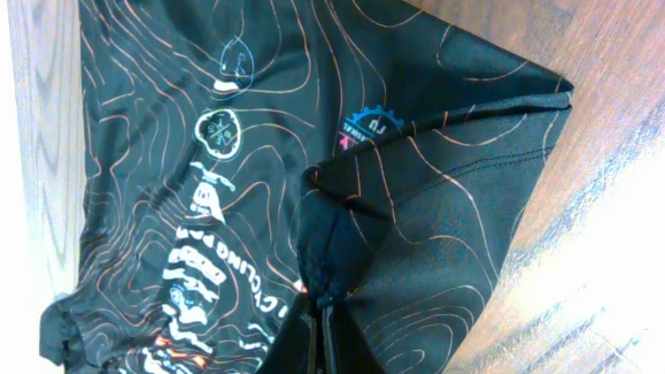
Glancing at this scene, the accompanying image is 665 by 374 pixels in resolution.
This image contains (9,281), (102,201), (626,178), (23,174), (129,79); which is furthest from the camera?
(9,281)

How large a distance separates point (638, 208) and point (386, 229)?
10.3 centimetres

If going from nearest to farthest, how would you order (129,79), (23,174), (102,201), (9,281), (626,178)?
(626,178) < (129,79) < (102,201) < (23,174) < (9,281)

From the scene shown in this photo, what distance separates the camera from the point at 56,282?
51.6 centimetres

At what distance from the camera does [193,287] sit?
1.085 feet

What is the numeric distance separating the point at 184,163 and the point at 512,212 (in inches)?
9.36

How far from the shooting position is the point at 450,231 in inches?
7.27

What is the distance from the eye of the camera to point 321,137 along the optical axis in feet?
0.737

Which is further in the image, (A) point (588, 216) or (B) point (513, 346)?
(B) point (513, 346)

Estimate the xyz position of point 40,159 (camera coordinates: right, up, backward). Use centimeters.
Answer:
(-36.6, 3.5, -44.8)

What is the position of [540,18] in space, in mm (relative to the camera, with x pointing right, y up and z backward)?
(86, 70, -156)

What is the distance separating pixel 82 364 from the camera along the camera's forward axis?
19.14 inches

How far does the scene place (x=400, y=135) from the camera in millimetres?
184

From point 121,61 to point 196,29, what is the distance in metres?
0.103

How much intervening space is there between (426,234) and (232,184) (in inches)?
5.98

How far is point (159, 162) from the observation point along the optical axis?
0.315m

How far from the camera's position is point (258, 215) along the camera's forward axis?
26.8 cm

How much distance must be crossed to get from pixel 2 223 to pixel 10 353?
26.1 centimetres

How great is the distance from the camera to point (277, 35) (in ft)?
0.728

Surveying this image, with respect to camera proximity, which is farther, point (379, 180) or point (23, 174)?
point (23, 174)

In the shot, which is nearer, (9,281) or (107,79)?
(107,79)

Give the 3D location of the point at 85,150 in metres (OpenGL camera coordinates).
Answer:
(-0.258, 0.038, -0.375)

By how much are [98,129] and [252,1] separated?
229 mm
